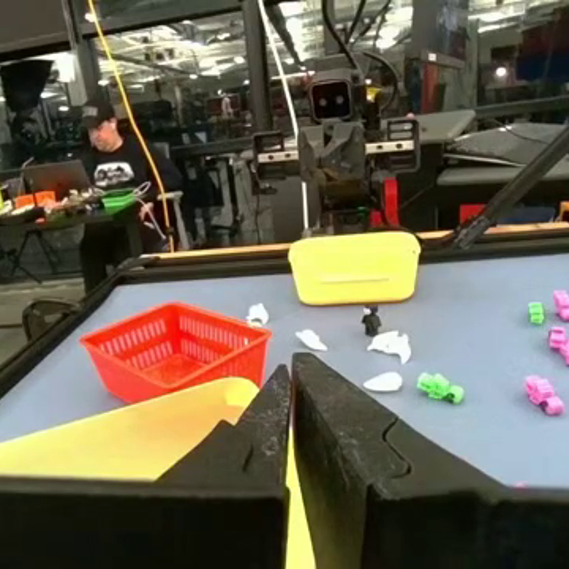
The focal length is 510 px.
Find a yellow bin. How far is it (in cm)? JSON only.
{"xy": [335, 283], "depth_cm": 60.7}
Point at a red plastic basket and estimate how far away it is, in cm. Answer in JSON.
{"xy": [180, 346], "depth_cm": 54.3}
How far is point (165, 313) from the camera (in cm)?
53.7
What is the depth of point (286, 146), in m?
0.603
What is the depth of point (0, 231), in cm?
218.0
